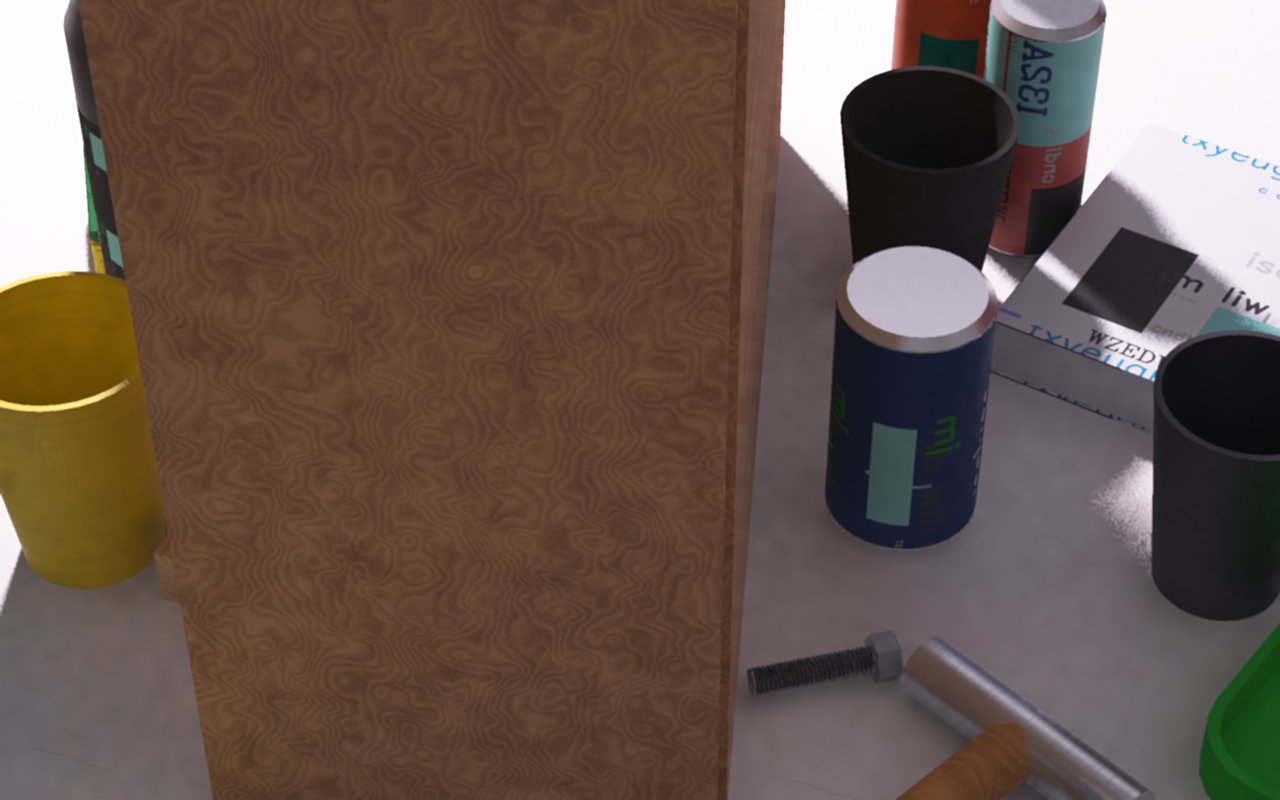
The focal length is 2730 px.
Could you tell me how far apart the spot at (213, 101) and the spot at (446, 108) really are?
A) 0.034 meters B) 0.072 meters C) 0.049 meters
B)
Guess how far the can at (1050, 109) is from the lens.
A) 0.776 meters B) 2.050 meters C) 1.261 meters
C)
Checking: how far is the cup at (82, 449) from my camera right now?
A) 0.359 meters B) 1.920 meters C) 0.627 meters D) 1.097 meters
D)
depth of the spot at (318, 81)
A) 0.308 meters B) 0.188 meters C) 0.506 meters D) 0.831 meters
D)
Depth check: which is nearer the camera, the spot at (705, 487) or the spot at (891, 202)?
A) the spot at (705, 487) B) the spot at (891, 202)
A)
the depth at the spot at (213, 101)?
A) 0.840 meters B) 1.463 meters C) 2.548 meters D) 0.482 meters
A)
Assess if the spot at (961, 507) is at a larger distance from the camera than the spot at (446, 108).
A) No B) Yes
B)
